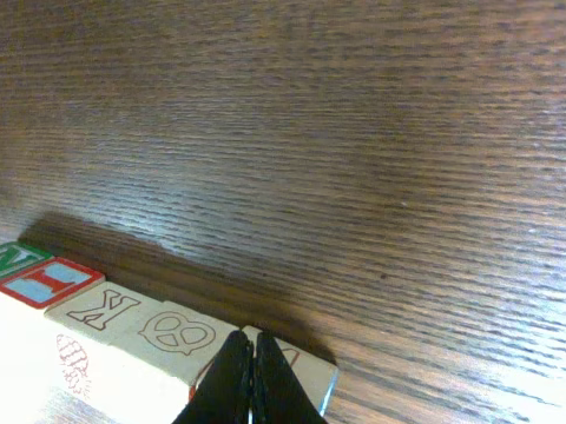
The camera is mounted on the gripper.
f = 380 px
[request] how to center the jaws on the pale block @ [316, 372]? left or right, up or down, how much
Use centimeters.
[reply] 2.0 to the right; 1.8 down
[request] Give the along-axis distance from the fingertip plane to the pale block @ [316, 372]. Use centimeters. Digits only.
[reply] 1.0
